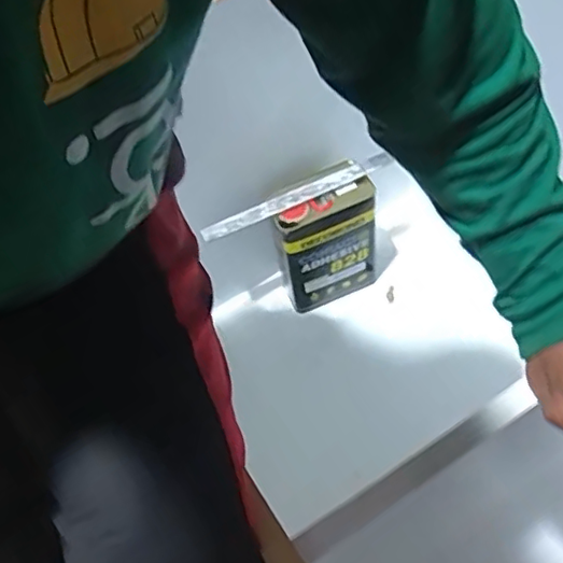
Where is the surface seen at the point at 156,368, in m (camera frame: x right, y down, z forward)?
(-0.082, 0.058, 0.422)

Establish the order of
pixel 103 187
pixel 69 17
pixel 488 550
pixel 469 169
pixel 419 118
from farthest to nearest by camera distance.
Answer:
pixel 488 550 > pixel 469 169 > pixel 419 118 > pixel 103 187 > pixel 69 17

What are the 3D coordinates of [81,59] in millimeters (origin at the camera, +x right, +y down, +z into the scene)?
(-77, -85, 252)

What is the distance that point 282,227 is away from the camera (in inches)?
39.49

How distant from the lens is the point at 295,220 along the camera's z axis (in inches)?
39.70

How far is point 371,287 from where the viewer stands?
1221mm

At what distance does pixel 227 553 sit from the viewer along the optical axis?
0.389 meters

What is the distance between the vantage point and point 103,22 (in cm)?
24.7

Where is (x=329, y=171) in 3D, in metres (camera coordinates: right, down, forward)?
(0.081, -0.181, 1.063)

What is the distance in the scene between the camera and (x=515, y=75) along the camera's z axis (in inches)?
14.87

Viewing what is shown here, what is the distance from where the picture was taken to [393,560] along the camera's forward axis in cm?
97.9

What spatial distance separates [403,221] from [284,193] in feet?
1.003

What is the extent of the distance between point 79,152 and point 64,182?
1.8 cm

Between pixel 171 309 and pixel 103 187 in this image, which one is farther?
pixel 171 309

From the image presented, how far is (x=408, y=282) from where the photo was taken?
1220 mm

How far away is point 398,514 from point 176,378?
702 millimetres

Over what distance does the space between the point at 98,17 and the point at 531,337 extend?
0.347 meters

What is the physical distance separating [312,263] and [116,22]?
83.8 cm

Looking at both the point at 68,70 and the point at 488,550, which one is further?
the point at 488,550

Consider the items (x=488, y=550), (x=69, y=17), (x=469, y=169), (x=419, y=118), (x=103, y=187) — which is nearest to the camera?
(x=69, y=17)

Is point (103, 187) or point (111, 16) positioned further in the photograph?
point (103, 187)

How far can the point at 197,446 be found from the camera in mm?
408

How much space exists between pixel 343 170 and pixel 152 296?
26.58 inches
